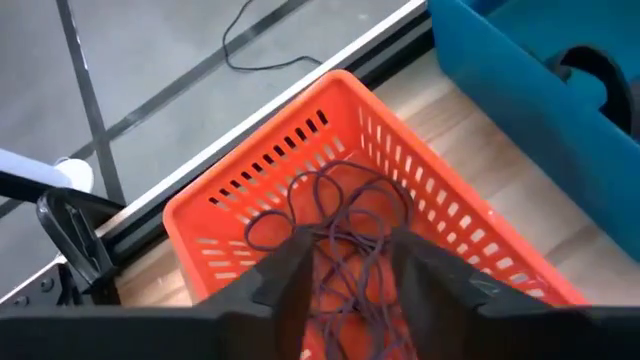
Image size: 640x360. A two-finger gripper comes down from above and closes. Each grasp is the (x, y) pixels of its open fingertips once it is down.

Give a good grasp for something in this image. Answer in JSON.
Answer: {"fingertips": [[325, 275], [425, 137]]}

